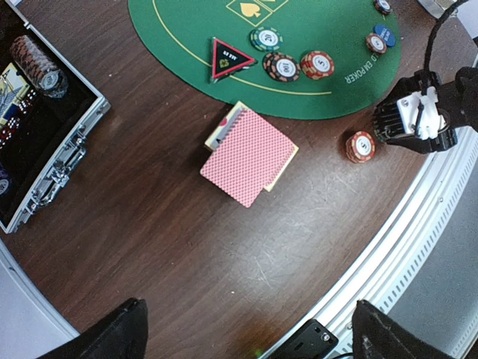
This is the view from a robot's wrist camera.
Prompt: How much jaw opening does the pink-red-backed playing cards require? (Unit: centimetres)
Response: 7.4 cm

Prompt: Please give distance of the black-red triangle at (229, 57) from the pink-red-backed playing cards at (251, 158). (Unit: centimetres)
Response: 13.6 cm

